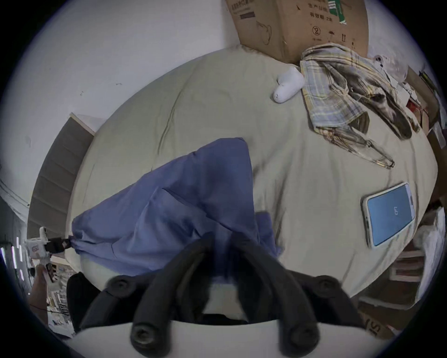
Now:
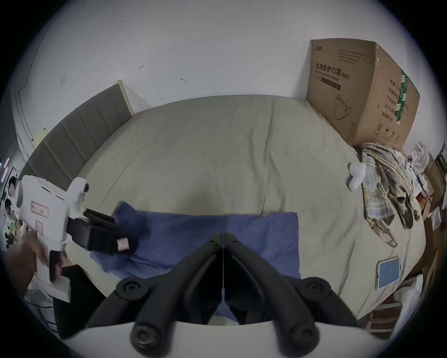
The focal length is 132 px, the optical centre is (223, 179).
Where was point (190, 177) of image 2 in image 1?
[117, 164]
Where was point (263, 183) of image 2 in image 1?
[161, 141]
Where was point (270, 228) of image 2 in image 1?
[156, 181]
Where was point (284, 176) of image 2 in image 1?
[182, 123]
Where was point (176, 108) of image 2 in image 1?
[120, 110]
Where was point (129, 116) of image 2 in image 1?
[91, 137]
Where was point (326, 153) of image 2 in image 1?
[245, 79]
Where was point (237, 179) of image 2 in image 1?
[143, 148]
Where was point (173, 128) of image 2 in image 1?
[114, 130]
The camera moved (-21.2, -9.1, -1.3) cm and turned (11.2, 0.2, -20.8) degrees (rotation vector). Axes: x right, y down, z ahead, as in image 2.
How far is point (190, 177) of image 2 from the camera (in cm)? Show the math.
Same point in image 1: (117, 164)
Lens distortion: too large to triangulate
Depth ≈ 34.6 cm
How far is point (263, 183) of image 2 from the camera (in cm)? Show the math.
Same point in image 1: (161, 141)
Lens distortion: too large to triangulate
Depth ≈ 30.8 cm
